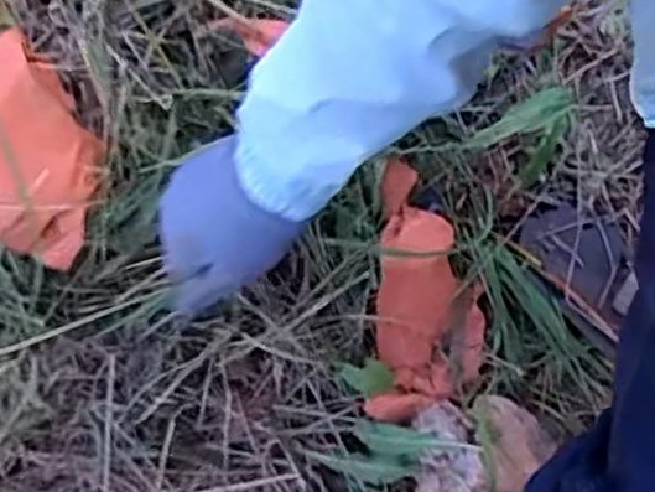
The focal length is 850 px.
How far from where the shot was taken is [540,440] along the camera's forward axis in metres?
0.599

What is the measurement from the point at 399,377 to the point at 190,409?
15.2 cm

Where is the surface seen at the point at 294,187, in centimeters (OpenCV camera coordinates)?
(-1.7, -3.1, 46.3)

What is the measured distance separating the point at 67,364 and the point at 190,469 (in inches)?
4.18

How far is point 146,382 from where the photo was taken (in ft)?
1.922

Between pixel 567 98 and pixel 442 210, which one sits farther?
pixel 442 210

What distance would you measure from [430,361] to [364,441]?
0.078 m

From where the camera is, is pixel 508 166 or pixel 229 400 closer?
pixel 229 400

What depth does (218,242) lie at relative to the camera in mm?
506

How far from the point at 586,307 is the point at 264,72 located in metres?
0.329

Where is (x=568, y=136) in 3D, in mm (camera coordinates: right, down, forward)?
(197, -89, 677)

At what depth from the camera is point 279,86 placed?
1.417 ft

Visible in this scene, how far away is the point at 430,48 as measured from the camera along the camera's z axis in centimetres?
36.6

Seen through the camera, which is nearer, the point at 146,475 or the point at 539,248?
the point at 146,475

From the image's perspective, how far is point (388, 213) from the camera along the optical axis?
621 mm

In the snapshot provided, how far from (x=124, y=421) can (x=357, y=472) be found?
16.3cm

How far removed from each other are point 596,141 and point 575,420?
0.230m

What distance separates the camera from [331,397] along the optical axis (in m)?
0.611

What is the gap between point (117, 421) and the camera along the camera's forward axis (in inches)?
22.49

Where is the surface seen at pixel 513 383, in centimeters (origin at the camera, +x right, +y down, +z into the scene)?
(14.0, 10.3, 61.9)

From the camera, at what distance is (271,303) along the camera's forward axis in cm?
60.7
